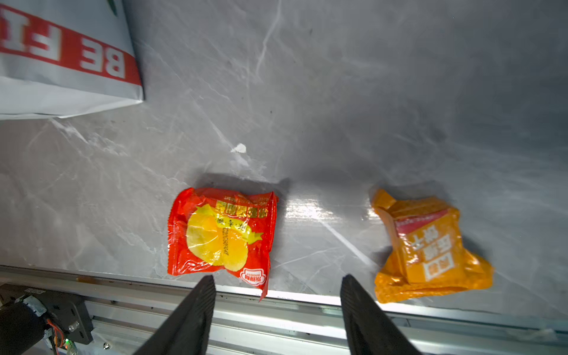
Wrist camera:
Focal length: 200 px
Which way to the metal rail @ (307, 319) from the tool tip, left or right?
[1] right [2] left
[1] right

How deep is the orange packet @ (427, 248) relative to the fingertips, in the gripper's pointing direction? Report lengths in mm.
20 millimeters

Should the hand be moved left or right to match up with the orange packet @ (427, 248)?
[1] left [2] right
[2] right

How far forward, along the gripper's axis, is the red packet @ (221, 234) from the tips of the jaws?
[1] 30 millimeters [2] 55 millimeters
[2] 55 millimeters

Does the ray from the fingers go within 30 millimeters of the red packet @ (221, 234)?
[1] No [2] Yes
[1] No

Along the tool's pointing axis, how far past the tip is the metal rail @ (307, 319)?
[1] 42 millimeters [2] 21 millimeters
[1] 42 millimeters

